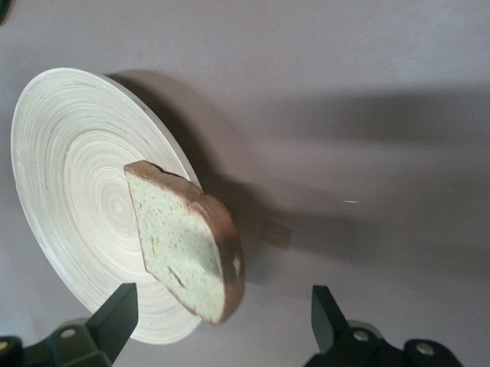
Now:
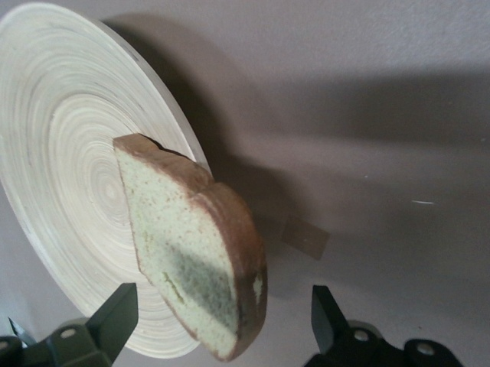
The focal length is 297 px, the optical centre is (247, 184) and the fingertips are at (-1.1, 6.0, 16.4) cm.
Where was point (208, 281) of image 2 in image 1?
[202, 265]
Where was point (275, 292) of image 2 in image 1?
[254, 279]
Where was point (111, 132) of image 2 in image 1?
[120, 160]
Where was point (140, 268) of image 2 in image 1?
[146, 268]
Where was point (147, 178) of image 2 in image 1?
[154, 194]
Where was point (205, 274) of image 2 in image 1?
[200, 260]
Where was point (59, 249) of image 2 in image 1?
[72, 261]
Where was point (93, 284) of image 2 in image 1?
[103, 288]
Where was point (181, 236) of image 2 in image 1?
[182, 234]
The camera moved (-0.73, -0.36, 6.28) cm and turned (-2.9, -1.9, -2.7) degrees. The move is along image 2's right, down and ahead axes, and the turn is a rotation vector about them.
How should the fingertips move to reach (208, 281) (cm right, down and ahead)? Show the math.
Same point in image 1: (202, 265)
Lens distortion: small
Without the rotation = (202, 265) rotated by (2.9, 1.9, 2.7) degrees = (209, 247)
Parallax in y = 247 − 281 = -34 px
Pixels from centre = 247 − 184 = 63 px
Depth = (focal length × move down − pixels from centre × move ahead) / parallax = (297 × (-0.36) − 63 × 6.28) / (-34) = (-106.92 − 395.64) / (-34) = -502.56 / (-34) = 14.8 cm
Right of the camera = (x − centre x) × depth / focal length = (208 − 247) × 14.8 / 297 = -1.9 cm
Down from the camera = (y − centre y) × depth / focal length = (281 − 184) × 14.8 / 297 = 4.8 cm
Offset = (right, down, depth) − fingertips = (-1.9, 4.8, 14.8) − (-1.1, 6.0, 16.4) = (-0.8, -1.2, -1.6) cm
Is that point where the fingertips would close? maybe
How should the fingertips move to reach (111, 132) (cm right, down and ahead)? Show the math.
Same point in image 1: (120, 160)
Lens distortion: small
Without the rotation = (120, 160) rotated by (2.9, 1.9, 2.7) degrees = (132, 140)
Parallax in x = 132 − 111 = 21 px
Pixels from centre = 132 − 247 = -115 px
Depth = (focal length × move right − pixels from centre × move ahead) / parallax = (297 × (-0.73) − (-115) × 6.28) / 21 = (-216.81 − (-722.2)) / 21 = 505.39 / 21 = 24.1 cm
Right of the camera = (x − centre x) × depth / focal length = (111 − 247) × 24.1 / 297 = -11.0 cm
Down from the camera = (y − centre y) × depth / focal length = (132 − 184) × 24.1 / 297 = -4.2 cm
Offset = (right, down, depth) − fingertips = (-11.0, -4.2, 24.1) − (-1.1, 6.0, 16.4) = (-9.9, -10.2, 7.7) cm
Is that point where the fingertips would close? no
